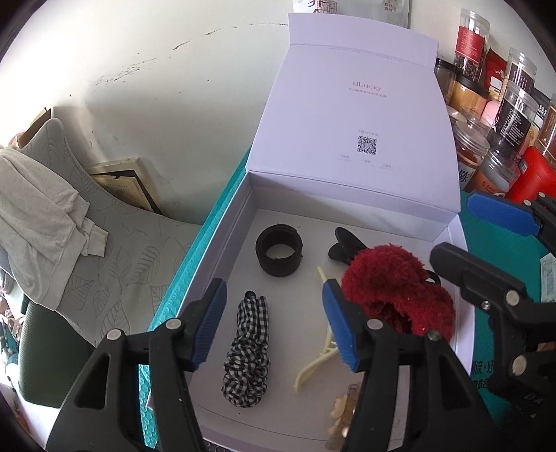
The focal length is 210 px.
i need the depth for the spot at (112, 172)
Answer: 58.8 centimeters from the camera.
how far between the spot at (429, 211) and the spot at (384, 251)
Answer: Around 9.2 centimeters.
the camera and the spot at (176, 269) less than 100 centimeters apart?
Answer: Yes
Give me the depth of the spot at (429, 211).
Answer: Around 17.3 centimeters.
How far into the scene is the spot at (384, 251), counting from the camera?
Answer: The spot at (384, 251) sits about 13.4 centimeters away.
